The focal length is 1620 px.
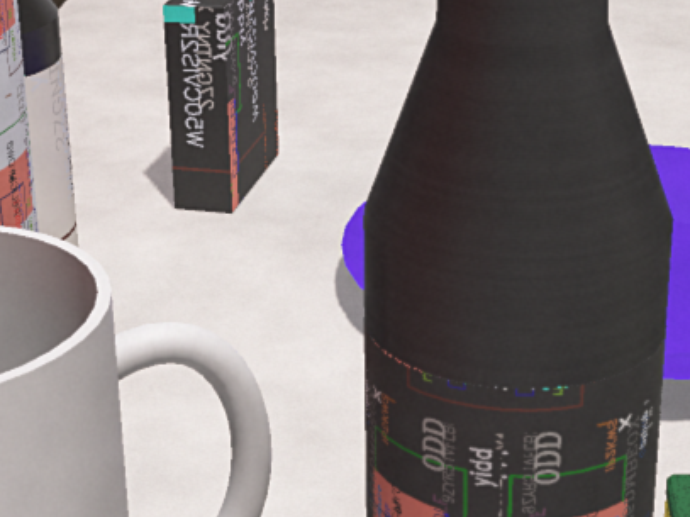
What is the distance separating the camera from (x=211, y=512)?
0.476 meters

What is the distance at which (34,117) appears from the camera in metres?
0.563

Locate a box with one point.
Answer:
(221, 85)

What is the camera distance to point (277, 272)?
62.8 centimetres

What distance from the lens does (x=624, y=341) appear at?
0.309m

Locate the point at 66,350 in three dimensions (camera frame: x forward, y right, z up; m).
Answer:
(0.333, -0.057, -0.019)

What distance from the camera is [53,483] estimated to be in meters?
0.339

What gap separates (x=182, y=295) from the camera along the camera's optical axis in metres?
0.610

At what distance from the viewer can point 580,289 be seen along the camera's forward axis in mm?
299

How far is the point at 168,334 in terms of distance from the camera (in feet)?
1.223
